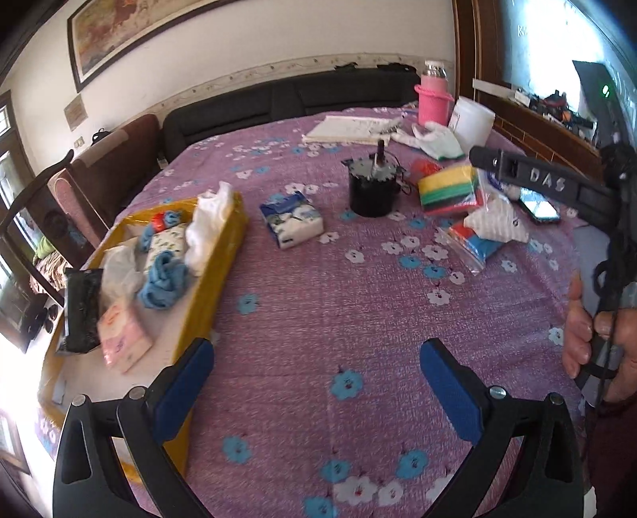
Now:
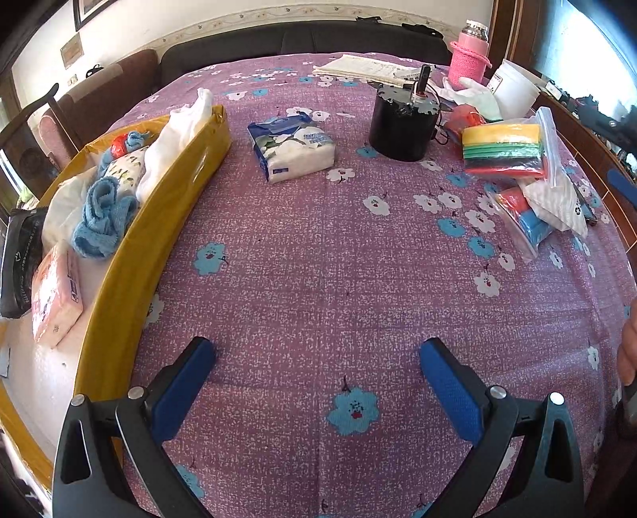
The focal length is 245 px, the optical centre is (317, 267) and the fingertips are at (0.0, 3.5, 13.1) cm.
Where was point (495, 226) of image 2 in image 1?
[448, 253]
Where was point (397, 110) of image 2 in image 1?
[362, 183]
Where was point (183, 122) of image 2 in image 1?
[211, 207]
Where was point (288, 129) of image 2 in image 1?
[289, 209]
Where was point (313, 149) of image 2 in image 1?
[307, 223]
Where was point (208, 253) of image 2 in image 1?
[246, 300]
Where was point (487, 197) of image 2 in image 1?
[440, 232]
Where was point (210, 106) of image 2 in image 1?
[231, 195]
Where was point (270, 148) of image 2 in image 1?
[278, 225]
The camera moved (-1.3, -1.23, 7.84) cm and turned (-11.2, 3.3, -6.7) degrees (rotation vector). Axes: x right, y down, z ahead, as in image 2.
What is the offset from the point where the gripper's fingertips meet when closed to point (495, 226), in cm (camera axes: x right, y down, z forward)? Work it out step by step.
Match in image 1: (448, 253)
Lens distortion: too large to triangulate
Estimated depth ≈ 15.3 cm
Right of the camera ≈ 14.0 cm
Down from the camera ≈ -3.2 cm
Offset = (right, down, depth) − fingertips = (14.0, -3.2, 15.3) − (0.0, 3.5, 13.1) = (14.0, -6.7, 2.2) cm
Between the fingers? no
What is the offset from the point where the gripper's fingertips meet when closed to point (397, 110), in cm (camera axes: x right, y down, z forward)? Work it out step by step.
Match in image 1: (362, 183)
Lens distortion: too large to triangulate
Estimated depth ≈ 15.4 cm
Right of the camera ≈ 6.2 cm
Down from the camera ≈ -12.2 cm
Offset = (right, down, depth) − fingertips = (6.2, -12.2, 15.4) − (0.0, 3.5, 13.1) = (6.2, -15.7, 2.3) cm
Between the fingers? no
